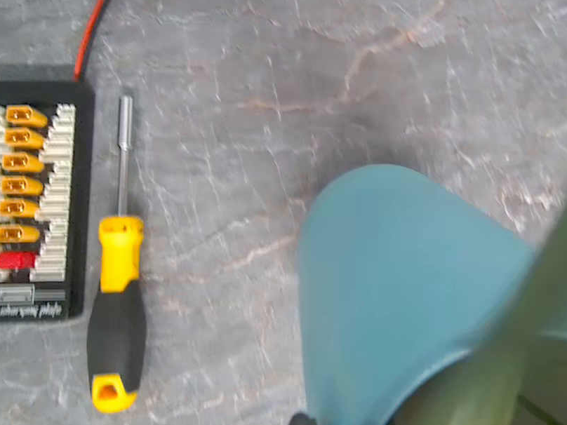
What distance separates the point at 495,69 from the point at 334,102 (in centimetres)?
12.1

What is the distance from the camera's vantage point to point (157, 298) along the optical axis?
32.6 centimetres

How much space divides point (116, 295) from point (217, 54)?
0.535 ft

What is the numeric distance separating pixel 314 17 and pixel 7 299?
0.860 feet

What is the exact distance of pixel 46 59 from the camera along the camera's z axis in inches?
13.32

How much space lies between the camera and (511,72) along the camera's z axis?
1.054ft

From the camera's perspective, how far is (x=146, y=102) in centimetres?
33.4

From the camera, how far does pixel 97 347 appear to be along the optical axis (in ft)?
0.973

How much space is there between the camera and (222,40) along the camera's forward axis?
334 mm

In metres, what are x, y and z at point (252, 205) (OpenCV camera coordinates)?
(-0.018, -0.006, 0.326)

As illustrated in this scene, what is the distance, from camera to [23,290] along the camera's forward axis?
31.3 centimetres

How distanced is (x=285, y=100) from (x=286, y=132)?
0.071 feet

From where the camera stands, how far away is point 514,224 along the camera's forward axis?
1.034 feet

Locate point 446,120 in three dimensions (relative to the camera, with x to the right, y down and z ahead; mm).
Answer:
(118, -62, 322)

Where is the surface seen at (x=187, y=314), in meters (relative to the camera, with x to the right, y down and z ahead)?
(-0.060, 0.061, 0.324)

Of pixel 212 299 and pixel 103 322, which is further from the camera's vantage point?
pixel 212 299

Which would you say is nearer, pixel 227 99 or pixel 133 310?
pixel 133 310

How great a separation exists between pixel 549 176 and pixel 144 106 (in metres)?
0.289

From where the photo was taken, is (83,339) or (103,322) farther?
(83,339)

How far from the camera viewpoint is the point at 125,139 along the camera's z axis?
0.319 metres

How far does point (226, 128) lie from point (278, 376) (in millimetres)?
159
